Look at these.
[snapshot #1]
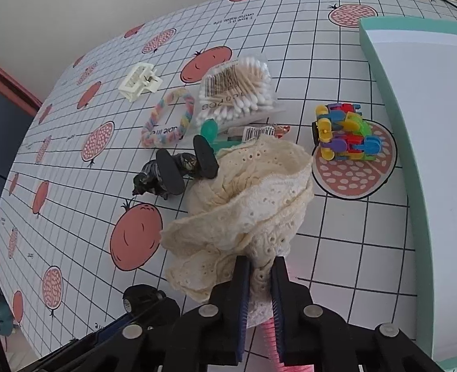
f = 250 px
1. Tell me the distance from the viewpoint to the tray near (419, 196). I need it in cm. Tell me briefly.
Maybe 11.0 cm.
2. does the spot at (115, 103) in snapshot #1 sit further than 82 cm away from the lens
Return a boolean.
False
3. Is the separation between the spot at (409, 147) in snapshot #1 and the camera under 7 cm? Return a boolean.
False
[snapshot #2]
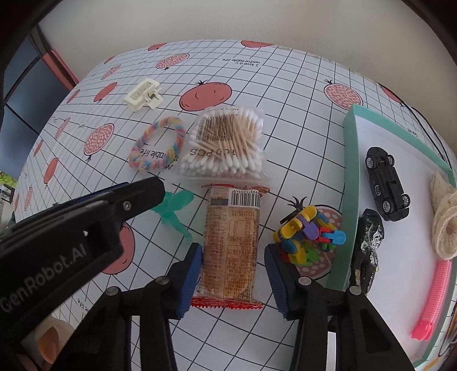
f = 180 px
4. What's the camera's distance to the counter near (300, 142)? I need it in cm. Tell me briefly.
Estimated at 16.3 cm.
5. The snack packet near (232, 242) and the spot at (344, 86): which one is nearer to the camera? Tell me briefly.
The nearer one is the snack packet near (232, 242).
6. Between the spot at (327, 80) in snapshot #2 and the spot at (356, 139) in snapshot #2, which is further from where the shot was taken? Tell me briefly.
That would be the spot at (327, 80) in snapshot #2.
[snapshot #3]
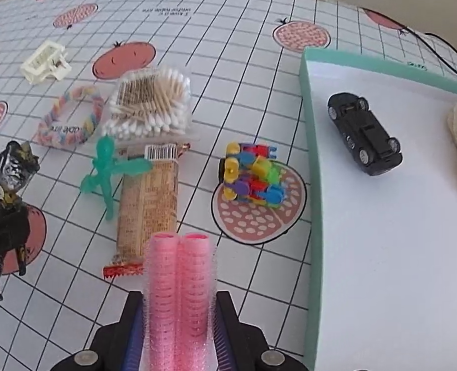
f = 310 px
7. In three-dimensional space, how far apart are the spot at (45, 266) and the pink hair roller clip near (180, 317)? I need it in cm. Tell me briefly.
Around 15.2 cm, point to point.
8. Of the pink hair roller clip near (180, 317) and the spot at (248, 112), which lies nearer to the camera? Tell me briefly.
The pink hair roller clip near (180, 317).
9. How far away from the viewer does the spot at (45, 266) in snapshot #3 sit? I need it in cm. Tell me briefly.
Its depth is about 19.4 cm.
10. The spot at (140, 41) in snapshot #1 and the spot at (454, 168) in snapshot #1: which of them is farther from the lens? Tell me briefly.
The spot at (140, 41) in snapshot #1, it's more distant.
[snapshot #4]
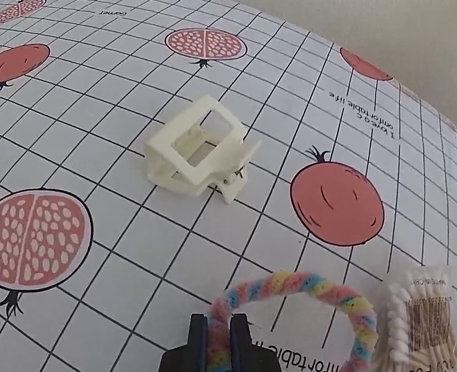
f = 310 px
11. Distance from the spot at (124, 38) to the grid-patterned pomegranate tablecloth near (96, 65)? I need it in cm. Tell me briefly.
My estimate is 4.8 cm.
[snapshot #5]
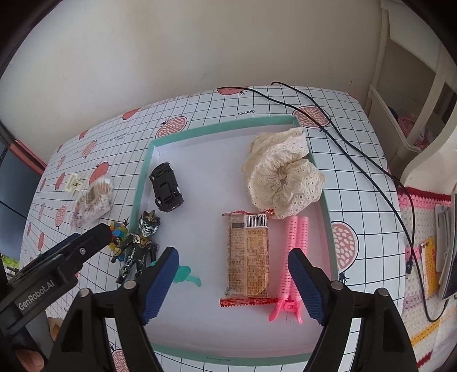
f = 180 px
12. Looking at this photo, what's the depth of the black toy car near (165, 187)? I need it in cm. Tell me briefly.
Depth: 20.8 cm.
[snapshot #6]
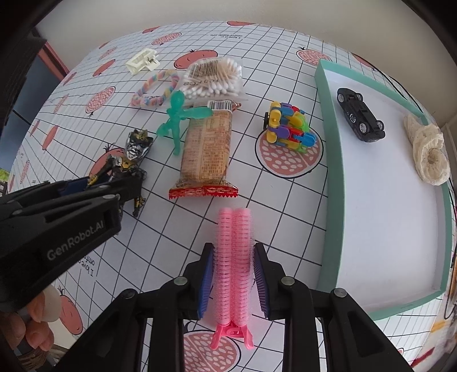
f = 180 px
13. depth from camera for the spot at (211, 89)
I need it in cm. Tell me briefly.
Around 14.8 cm.
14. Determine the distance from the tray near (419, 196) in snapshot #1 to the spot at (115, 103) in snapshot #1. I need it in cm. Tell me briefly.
Best guess: 39.0 cm.
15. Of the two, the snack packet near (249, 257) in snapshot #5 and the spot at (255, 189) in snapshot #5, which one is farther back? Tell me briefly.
The spot at (255, 189) in snapshot #5 is deeper.
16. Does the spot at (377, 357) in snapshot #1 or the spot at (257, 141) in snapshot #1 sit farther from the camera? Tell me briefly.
The spot at (257, 141) in snapshot #1 is the farther one.
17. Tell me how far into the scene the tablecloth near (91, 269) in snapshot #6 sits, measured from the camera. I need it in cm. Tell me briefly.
13.7 cm from the camera.
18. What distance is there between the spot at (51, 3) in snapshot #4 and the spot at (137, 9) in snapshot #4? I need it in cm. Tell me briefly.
That's roughly 12.2 cm.
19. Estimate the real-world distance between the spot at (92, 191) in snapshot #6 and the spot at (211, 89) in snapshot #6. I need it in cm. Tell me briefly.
Somewhere around 14.0 cm.
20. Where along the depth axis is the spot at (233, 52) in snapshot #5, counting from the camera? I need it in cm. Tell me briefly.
About 29.7 cm from the camera.
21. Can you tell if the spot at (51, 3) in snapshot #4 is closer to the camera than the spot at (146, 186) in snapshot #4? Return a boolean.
False
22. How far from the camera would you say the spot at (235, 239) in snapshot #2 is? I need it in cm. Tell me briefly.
It's about 11.7 cm away.
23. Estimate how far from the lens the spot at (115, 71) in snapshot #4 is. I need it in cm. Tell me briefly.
Somewhere near 21.7 cm.
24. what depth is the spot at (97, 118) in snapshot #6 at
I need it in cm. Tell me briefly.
Estimated at 19.1 cm.
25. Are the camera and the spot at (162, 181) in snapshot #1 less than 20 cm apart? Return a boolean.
True
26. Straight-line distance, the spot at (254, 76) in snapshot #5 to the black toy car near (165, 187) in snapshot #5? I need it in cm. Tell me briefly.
That's roughly 35.5 cm.
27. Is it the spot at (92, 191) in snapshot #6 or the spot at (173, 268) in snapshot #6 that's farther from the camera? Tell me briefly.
The spot at (173, 268) in snapshot #6, by depth.
